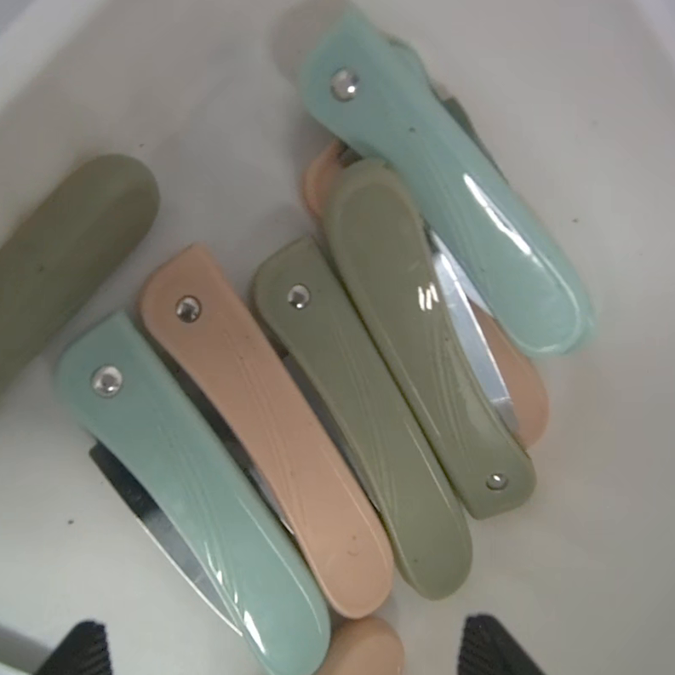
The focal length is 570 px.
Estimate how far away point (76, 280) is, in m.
0.120
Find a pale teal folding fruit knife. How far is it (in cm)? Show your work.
Position in the image: (367, 93)
Endpoints: (321, 38), (586, 336)
Apparent span = sqrt((586 - 321)^2 + (336 - 38)^2) = 399 px
Real span ≈ 9.7 cm
Depth = focal length * real span / apparent span = 570 * 9.7 / 399 = 13.9 cm
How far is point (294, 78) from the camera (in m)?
0.140
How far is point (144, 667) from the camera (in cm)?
13.8
